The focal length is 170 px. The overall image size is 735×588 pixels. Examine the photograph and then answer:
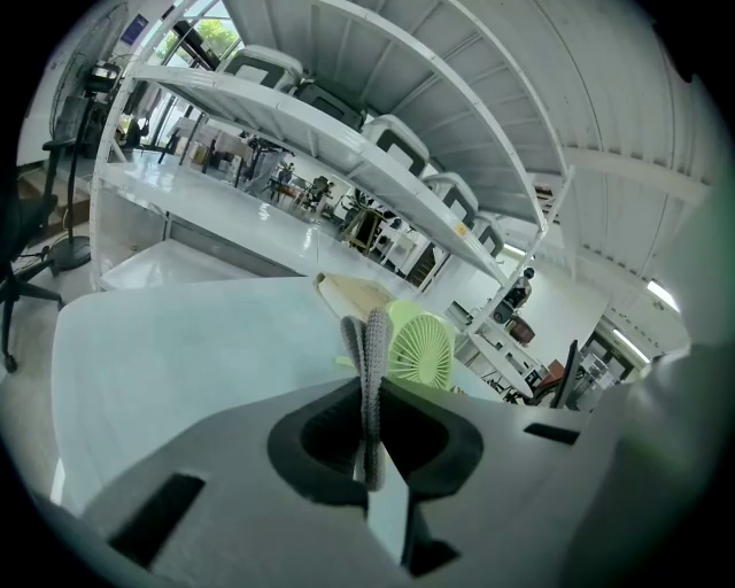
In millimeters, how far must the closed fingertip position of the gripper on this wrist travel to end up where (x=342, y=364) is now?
143

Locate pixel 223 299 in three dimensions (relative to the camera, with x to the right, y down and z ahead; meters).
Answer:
(-0.200, 0.004, 0.195)

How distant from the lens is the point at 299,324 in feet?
0.83

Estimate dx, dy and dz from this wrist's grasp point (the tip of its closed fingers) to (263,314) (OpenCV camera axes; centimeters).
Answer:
(-16.1, -2.7, 11.5)

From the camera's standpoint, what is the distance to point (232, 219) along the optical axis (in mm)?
438

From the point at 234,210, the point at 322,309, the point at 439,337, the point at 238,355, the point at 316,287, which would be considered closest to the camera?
the point at 238,355

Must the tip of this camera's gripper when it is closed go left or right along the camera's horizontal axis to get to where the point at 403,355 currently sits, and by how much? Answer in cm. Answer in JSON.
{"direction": "right", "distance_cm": 2.4}

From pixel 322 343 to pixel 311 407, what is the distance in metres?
0.19

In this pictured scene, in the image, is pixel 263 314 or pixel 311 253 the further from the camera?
pixel 311 253

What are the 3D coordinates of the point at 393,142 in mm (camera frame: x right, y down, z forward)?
(90, -601, 548)

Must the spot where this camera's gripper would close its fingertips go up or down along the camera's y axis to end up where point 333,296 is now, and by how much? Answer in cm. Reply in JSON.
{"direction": "up", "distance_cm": 5.1}

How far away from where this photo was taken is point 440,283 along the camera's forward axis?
144.4cm

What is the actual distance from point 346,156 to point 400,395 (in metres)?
0.79

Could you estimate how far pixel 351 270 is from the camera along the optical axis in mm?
716

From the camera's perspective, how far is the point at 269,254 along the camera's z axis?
1.580 feet

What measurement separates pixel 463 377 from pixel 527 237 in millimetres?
4767

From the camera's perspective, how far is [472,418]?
2.13 inches

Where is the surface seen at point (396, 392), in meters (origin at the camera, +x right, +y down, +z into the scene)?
(0.014, 0.050, 0.082)

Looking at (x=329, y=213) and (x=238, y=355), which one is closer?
(x=238, y=355)

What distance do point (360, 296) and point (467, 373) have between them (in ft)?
1.27

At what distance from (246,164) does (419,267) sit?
3875 millimetres

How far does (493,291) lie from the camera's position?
410.4 centimetres

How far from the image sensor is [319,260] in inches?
23.40

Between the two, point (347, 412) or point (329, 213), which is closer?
point (347, 412)

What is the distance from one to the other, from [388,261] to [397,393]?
414.1cm

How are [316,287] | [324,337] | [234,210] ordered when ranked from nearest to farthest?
[324,337], [316,287], [234,210]

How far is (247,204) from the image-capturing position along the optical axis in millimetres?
647
